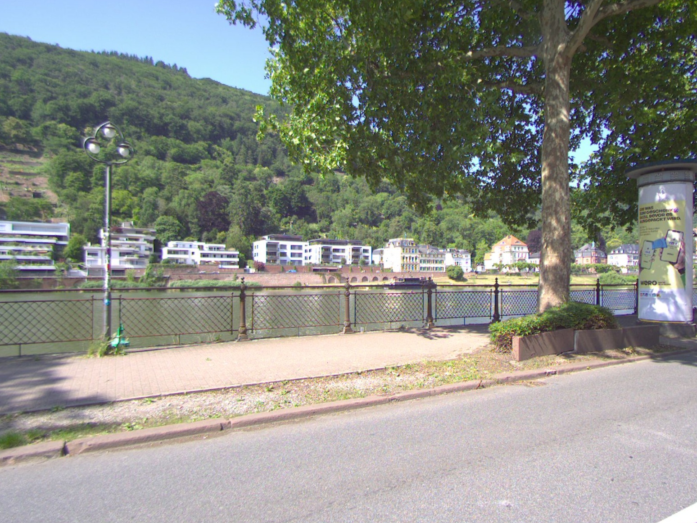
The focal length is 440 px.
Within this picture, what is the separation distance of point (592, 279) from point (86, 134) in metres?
15.4

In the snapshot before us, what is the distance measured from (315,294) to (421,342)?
277cm

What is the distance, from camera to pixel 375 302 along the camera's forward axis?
11074 mm

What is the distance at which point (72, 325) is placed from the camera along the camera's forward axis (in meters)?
8.17

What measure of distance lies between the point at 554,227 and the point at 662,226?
13.3 feet

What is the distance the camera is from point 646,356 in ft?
27.4

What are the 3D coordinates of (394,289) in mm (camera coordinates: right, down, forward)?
(1193, 696, 11317)

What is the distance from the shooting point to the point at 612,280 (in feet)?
52.0

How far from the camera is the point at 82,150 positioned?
25.6 ft

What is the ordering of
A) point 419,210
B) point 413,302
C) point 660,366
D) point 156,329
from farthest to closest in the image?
1. point 413,302
2. point 419,210
3. point 156,329
4. point 660,366

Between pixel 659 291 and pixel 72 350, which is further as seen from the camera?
pixel 659 291

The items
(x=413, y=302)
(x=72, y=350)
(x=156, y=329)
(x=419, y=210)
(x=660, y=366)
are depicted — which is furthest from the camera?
(x=413, y=302)

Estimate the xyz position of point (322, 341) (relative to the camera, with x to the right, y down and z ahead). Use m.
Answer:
(-0.53, 1.58, 9.10)

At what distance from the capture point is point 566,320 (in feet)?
26.8

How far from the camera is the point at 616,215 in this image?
64.4 feet

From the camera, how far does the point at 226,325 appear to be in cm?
941

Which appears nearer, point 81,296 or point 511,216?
point 81,296

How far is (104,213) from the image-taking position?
789 centimetres

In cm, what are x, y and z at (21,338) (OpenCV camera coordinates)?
(-556, 127, 778)

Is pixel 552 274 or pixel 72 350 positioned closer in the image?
pixel 72 350

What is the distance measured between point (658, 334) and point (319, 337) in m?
8.30

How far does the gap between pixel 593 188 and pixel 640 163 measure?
788 cm

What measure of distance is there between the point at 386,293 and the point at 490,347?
11.9ft
